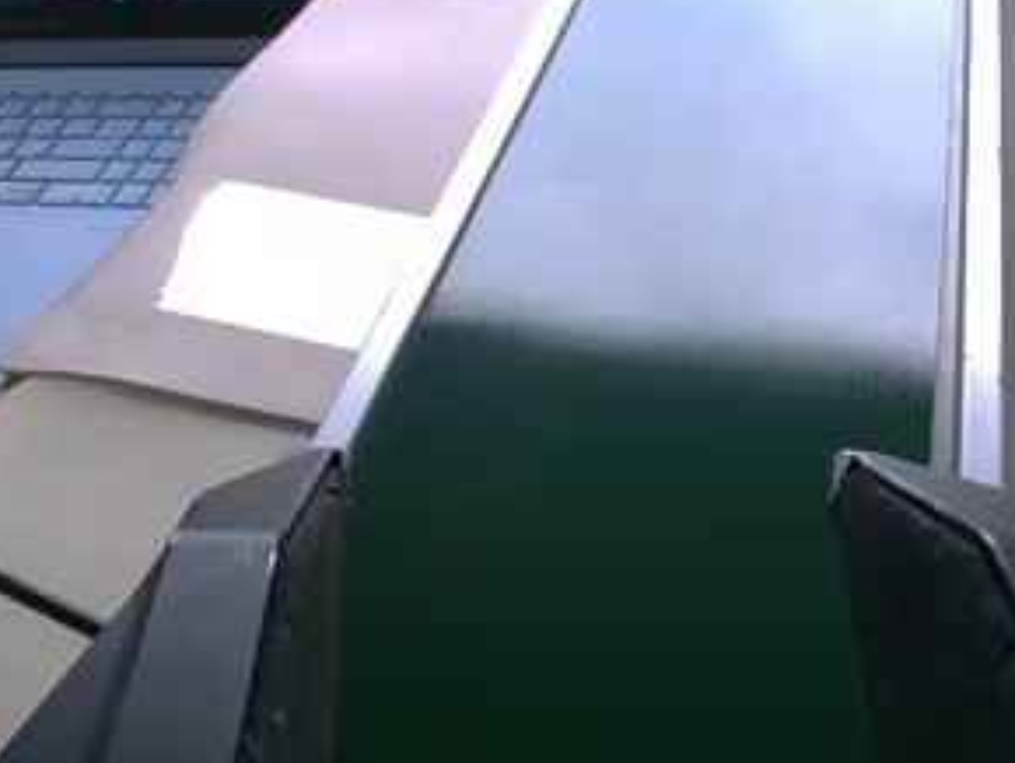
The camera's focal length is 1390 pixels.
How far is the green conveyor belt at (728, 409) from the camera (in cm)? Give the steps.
Real span ≈ 7.3 cm
Endpoints: (378, 382), (933, 425)
Apparent span = √((933 − 378)² + (425 − 382)²) = 557 px
Depth = focal length × real span ÷ apparent span = 1390 × 7.3 ÷ 557 = 18.2 cm
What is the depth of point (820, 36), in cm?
24.3
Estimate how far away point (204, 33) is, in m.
0.585
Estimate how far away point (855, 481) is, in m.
0.102
